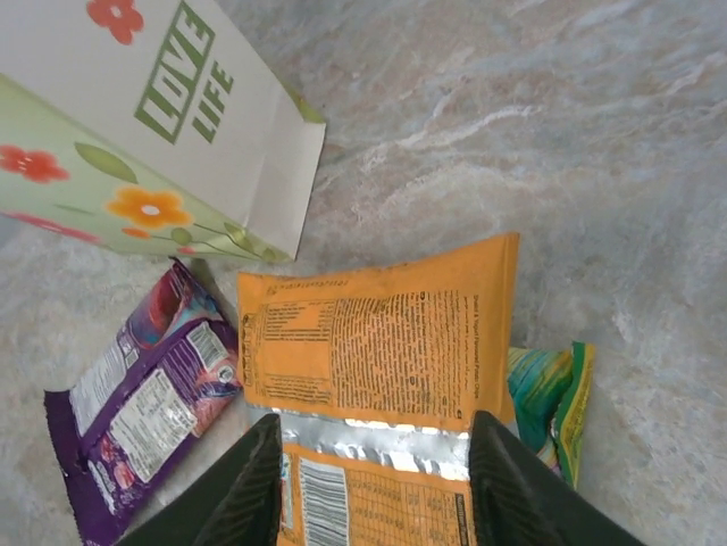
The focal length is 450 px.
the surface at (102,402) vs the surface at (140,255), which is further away the surface at (140,255)
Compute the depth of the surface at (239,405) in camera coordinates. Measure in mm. ~295 mm
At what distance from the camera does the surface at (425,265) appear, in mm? ~178 mm
